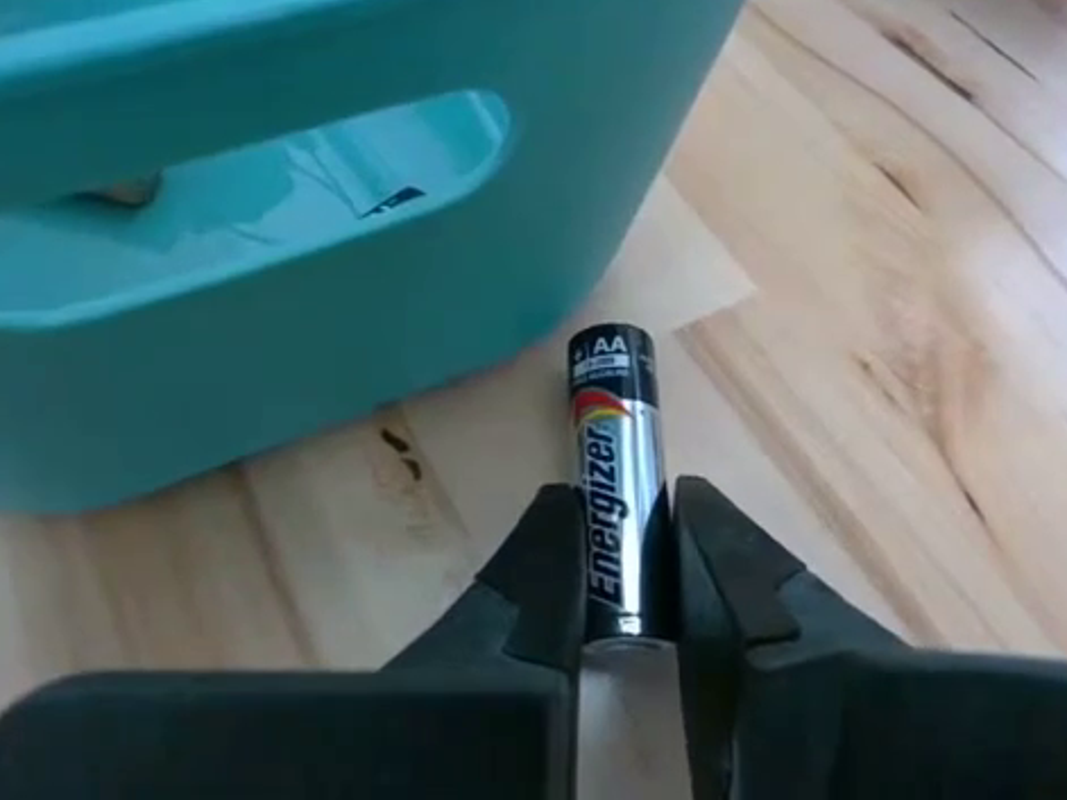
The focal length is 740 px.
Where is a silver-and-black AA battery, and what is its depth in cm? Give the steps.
Location: (612, 415)
Edge pixels: (578, 486), (664, 480)
Apparent span = √((664 − 578)² + (486 − 480)²) = 86 px
Actual span ≈ 1.2 cm
Distance from the camera = focal length × actual span ÷ apparent span = 740 × 1.2 ÷ 86 = 10.3 cm
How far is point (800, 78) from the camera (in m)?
0.160
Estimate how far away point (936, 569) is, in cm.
11.1
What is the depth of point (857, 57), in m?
0.164
